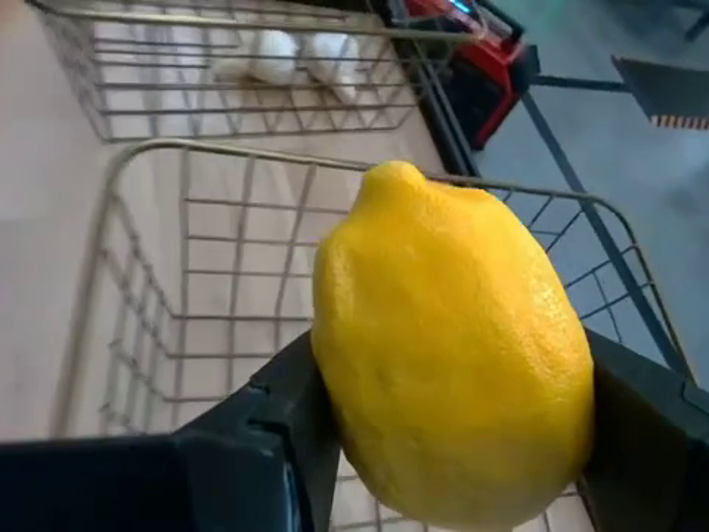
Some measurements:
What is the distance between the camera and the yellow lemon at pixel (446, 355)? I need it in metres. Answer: Approximately 0.07m
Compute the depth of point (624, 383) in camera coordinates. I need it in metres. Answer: Approximately 0.07m
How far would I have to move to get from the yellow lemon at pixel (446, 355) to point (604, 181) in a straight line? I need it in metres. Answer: Approximately 2.07m
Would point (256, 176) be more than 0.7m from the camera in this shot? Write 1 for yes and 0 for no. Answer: 0
